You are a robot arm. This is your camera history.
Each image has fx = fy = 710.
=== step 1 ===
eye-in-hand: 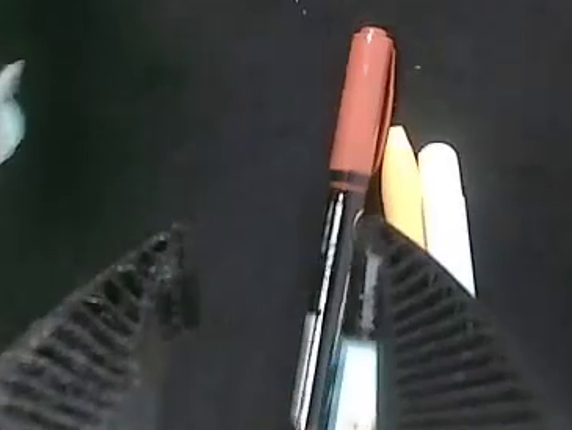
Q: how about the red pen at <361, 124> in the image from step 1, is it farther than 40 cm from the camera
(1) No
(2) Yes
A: (1) No
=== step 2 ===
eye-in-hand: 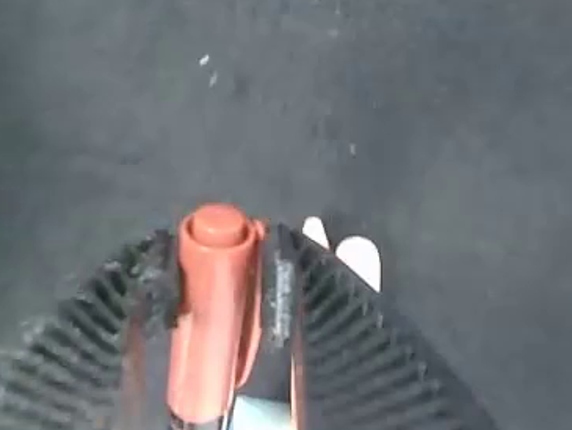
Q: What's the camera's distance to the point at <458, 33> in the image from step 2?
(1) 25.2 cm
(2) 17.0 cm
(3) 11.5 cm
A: (2) 17.0 cm
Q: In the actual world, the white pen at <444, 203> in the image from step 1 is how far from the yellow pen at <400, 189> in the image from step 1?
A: 1.3 cm
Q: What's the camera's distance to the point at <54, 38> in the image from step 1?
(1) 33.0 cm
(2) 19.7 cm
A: (2) 19.7 cm
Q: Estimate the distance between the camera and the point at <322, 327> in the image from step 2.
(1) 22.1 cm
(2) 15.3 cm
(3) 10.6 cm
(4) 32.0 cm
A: (3) 10.6 cm
